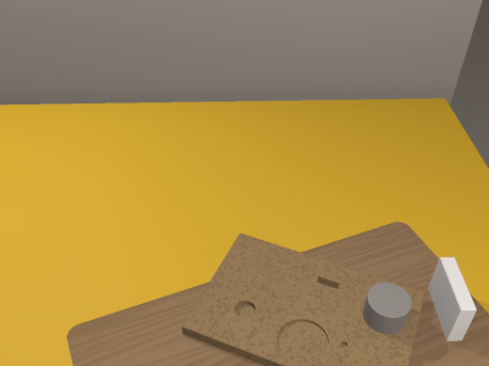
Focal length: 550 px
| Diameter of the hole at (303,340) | 5.0 centimetres |
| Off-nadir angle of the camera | 49 degrees |
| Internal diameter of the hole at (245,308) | 2.1 centimetres |
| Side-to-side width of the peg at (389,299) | 4.3 centimetres |
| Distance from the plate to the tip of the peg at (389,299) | 2.7 centimetres |
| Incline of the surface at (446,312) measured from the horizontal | 90 degrees |
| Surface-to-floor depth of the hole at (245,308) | 0.6 centimetres |
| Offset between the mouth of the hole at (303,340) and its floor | 0.3 centimetres |
